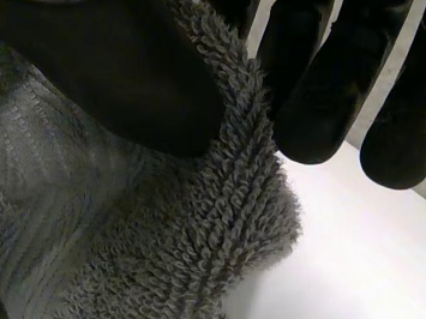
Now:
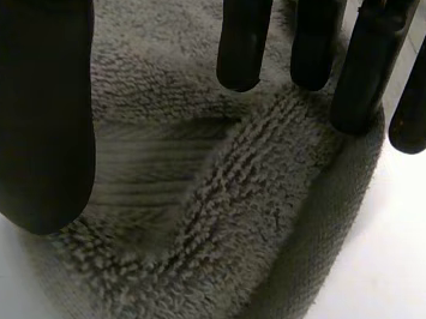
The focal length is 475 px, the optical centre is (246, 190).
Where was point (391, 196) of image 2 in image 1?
out of view
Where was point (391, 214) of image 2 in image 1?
out of view
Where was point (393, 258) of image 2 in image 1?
out of view
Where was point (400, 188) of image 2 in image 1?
out of view
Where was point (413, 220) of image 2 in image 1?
out of view
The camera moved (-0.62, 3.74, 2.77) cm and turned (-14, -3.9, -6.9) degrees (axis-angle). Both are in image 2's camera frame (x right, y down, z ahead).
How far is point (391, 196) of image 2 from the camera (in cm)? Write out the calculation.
Same point in image 1: out of view, so can't triangulate
Depth by eye ≈ 28.1 cm
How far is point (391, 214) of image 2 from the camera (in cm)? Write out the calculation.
Same point in image 1: out of view, so can't triangulate
Depth by eye ≈ 27.1 cm
